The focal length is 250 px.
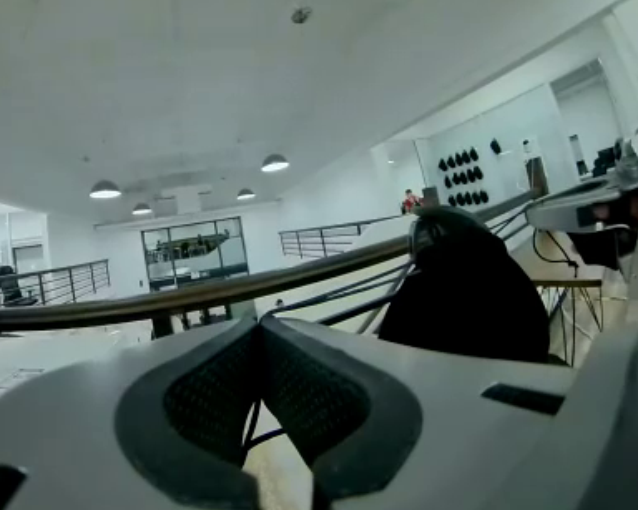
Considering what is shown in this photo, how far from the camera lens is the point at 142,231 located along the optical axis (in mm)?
5761

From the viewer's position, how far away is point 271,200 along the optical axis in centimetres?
717.5

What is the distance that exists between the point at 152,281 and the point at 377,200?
5927mm

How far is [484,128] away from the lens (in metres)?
3.839

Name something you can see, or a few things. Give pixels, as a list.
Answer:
- drawstring [271, 434]

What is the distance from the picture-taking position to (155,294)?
0.689 m

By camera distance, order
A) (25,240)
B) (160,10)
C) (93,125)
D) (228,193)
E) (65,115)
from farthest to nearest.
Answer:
1. (228,193)
2. (25,240)
3. (93,125)
4. (65,115)
5. (160,10)

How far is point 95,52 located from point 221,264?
231.06 inches

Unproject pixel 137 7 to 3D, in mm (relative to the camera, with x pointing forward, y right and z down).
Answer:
(1188, -1572, -2262)

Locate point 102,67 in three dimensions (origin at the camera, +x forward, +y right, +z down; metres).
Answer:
(1.591, -2.338, -2.030)

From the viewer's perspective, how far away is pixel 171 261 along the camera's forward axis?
614.5 cm

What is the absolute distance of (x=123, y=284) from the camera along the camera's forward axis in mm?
5474

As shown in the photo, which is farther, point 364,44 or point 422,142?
point 422,142

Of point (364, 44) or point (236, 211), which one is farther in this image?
point (236, 211)

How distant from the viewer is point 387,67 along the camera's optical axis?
279.4 centimetres

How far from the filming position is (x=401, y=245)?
110.1 centimetres

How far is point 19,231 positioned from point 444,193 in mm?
8496

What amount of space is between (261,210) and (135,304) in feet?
22.164
